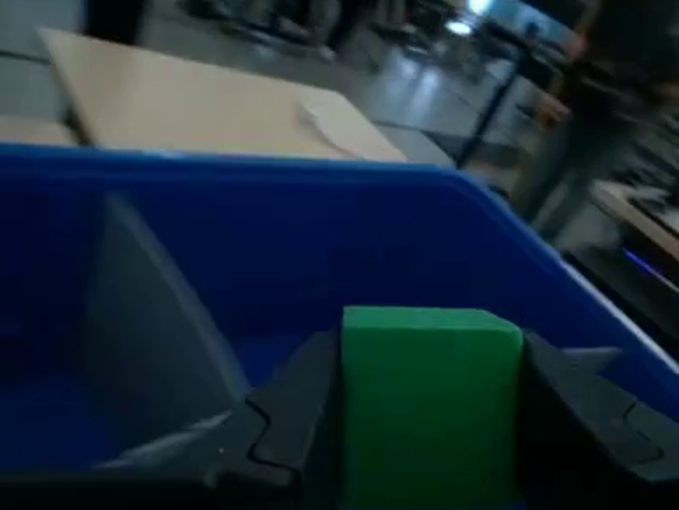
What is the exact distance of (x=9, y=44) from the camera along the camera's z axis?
8.158 ft

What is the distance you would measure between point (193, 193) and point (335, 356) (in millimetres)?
370

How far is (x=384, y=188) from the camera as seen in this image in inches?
21.86

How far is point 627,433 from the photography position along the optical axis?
0.06 m

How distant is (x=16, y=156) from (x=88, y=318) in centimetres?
13.6

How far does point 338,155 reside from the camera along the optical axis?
1.18 metres

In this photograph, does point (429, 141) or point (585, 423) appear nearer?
point (585, 423)

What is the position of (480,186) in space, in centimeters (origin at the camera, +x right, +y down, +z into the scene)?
(14.4, -6.9, 57.1)

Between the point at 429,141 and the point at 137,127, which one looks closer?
the point at 137,127

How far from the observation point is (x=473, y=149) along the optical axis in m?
2.98

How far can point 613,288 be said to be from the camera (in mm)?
1788

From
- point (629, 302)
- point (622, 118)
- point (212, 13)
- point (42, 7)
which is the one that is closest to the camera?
point (629, 302)

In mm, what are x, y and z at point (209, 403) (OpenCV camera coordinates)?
(-71, 81, 312)

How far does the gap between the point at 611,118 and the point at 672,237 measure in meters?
0.70

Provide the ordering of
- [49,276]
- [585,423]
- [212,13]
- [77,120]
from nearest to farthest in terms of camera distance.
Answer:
1. [585,423]
2. [49,276]
3. [77,120]
4. [212,13]

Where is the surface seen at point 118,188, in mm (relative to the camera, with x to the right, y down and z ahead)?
(-153, -46, 398)

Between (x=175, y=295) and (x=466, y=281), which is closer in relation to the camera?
(x=175, y=295)

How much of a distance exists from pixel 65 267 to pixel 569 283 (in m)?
0.40

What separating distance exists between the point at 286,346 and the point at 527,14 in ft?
7.71

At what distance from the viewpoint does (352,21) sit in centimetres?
381.0

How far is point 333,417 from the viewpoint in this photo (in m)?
0.08

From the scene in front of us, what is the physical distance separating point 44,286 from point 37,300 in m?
0.01

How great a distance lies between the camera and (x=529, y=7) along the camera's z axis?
243.2 cm
